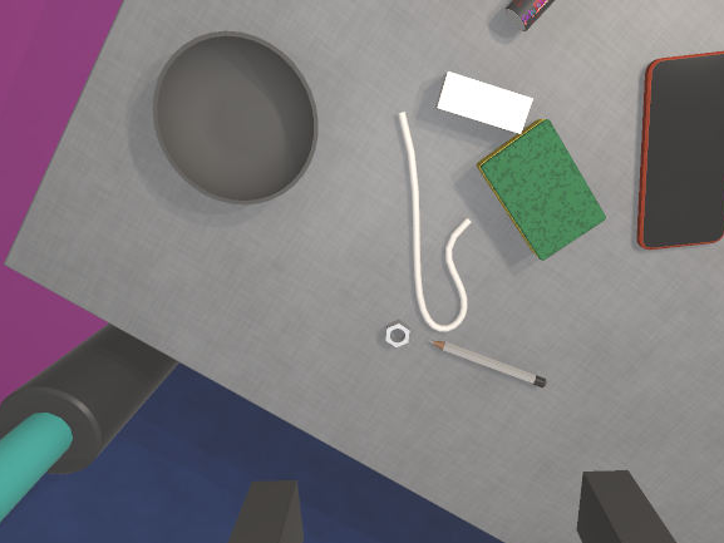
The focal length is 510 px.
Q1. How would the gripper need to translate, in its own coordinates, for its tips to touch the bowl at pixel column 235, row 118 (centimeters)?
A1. left by 13.0, then up by 10.7, then forward by 28.2

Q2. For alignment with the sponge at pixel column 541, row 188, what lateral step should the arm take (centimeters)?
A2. right by 9.5

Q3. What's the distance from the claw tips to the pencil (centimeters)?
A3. 30.2

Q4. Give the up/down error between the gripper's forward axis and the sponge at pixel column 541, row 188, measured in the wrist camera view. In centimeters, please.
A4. up by 5.8

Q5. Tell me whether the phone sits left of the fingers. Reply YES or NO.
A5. NO

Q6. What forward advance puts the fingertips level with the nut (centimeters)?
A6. 28.1

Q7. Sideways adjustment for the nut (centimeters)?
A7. left by 1.1

